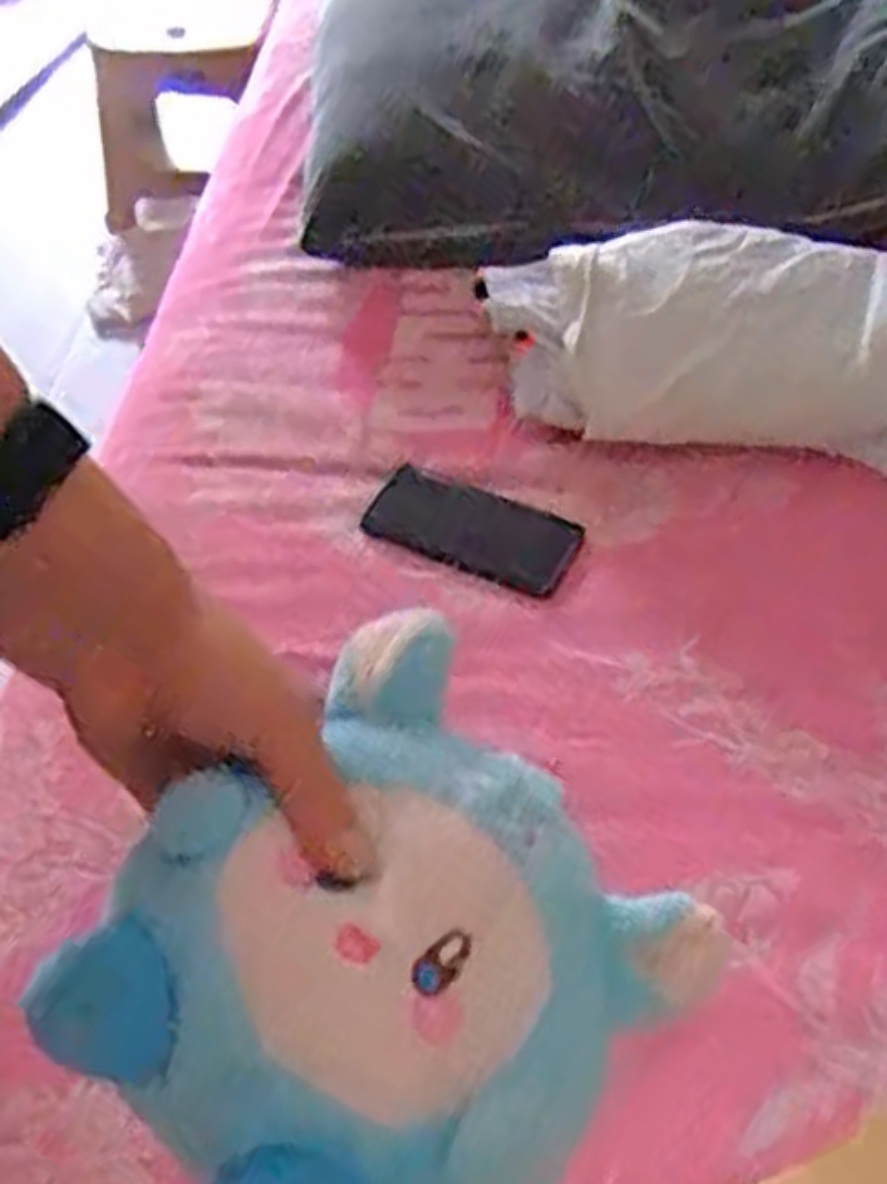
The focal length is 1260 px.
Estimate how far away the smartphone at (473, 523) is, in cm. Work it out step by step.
Edge pixels: (375, 496), (571, 565)
Physical span across the line of sight ≈ 15.7 cm
Span in pixels = √((571 − 375)² + (565 − 496)²) = 208 px
Distance = focal length × physical span ÷ span in pixels = 1260 × 15.7 ÷ 208 = 95.1 cm
